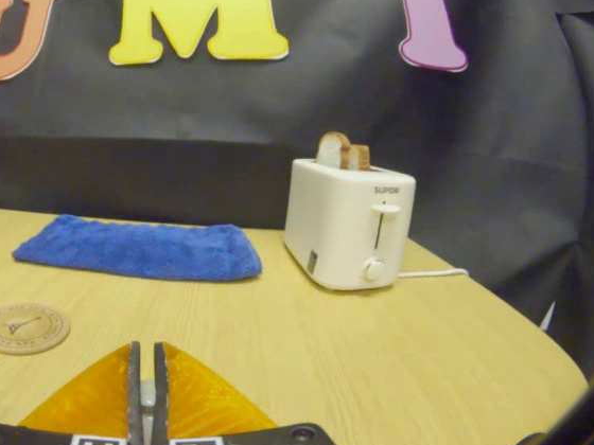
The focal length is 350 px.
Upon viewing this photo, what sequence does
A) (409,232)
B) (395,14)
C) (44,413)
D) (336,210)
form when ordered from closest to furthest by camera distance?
(44,413), (336,210), (395,14), (409,232)

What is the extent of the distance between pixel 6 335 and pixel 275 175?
0.515 meters

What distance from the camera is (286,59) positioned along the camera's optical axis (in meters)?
0.562

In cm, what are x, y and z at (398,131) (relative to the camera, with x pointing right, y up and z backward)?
(20.7, 18.2, -60.9)

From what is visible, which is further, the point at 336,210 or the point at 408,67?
the point at 408,67

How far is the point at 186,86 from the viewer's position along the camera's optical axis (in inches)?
22.11

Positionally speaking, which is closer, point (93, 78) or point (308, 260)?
point (308, 260)

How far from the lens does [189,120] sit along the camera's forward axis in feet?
1.886

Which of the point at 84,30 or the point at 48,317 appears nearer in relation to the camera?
the point at 48,317

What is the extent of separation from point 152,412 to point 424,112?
661 mm

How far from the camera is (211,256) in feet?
1.498

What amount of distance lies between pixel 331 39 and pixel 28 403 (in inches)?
27.96

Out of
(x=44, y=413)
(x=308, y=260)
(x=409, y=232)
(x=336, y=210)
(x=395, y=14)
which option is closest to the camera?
(x=44, y=413)

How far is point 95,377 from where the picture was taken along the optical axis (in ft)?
0.318

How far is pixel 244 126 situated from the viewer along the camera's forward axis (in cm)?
58.6

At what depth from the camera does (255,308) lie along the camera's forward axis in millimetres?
366

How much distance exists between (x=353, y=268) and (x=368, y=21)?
49.9 cm

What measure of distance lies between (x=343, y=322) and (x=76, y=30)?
2.603 ft

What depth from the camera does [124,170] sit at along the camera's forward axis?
58.4 centimetres

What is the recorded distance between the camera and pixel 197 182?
0.610 meters

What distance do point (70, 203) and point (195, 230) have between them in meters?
0.311

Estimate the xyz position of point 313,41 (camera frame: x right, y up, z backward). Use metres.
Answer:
(0.063, 0.368, -0.553)

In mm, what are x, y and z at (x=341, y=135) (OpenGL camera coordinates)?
(73, 143, -496)
